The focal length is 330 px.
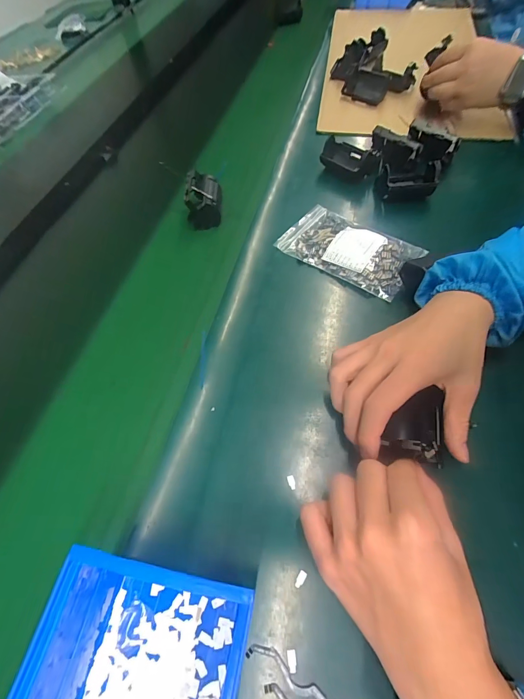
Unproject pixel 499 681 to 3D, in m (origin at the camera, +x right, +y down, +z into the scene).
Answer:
(0.118, 0.165, 0.163)

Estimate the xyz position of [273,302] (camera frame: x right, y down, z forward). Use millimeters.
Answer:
(12, -52, 367)

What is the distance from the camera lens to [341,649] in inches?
8.44

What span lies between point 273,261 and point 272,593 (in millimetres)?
324

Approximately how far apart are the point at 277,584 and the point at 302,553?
26 mm

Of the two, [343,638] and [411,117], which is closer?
[343,638]

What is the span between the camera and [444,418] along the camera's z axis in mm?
267

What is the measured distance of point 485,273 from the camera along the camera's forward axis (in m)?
0.27

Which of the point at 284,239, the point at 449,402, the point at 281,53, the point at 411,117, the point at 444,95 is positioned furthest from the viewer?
the point at 281,53

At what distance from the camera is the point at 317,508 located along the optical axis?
9.10 inches

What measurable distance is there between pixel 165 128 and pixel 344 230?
0.80m

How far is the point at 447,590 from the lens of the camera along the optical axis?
0.556ft

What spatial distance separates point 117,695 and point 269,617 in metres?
0.10

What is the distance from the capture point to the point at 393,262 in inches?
14.63

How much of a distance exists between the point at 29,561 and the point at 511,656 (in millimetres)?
360

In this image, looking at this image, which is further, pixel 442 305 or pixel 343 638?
pixel 442 305

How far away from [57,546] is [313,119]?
2.216 feet

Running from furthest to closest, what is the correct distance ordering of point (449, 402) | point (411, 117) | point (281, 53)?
point (281, 53)
point (411, 117)
point (449, 402)

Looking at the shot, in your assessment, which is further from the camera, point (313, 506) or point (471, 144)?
point (471, 144)

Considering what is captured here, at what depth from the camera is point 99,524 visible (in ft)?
1.01

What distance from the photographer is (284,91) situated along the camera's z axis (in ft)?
2.91

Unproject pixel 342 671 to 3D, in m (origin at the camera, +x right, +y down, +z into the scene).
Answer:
(0.051, 0.205, 0.209)

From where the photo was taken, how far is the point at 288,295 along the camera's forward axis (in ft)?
1.23
